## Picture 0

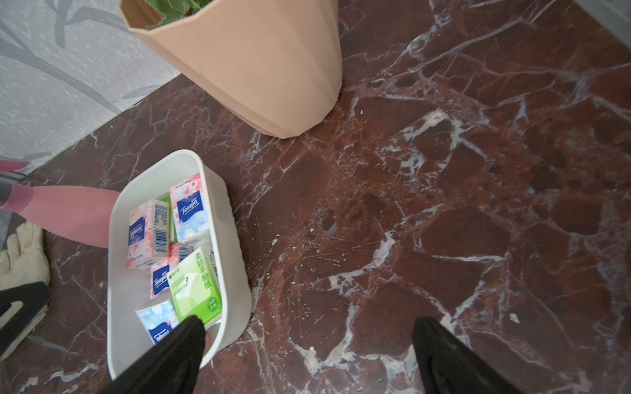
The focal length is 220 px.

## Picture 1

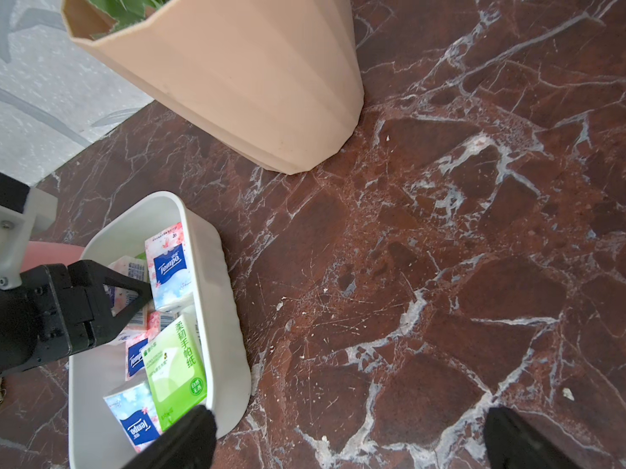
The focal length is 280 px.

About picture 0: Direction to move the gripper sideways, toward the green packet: left.
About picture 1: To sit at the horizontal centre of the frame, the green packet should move right.
